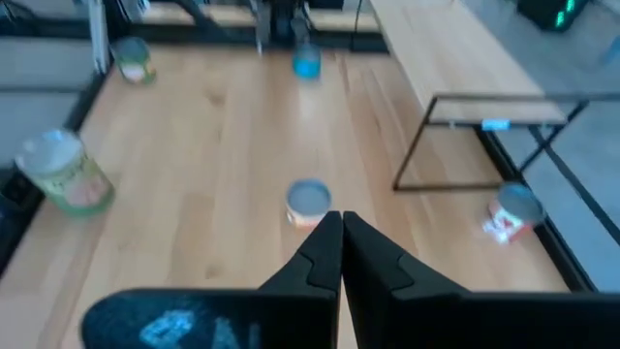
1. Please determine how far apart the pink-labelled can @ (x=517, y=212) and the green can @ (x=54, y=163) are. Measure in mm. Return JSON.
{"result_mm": 589}
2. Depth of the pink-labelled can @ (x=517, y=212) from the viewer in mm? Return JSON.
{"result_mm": 420}
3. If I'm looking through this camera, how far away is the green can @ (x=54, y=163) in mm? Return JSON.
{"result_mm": 359}
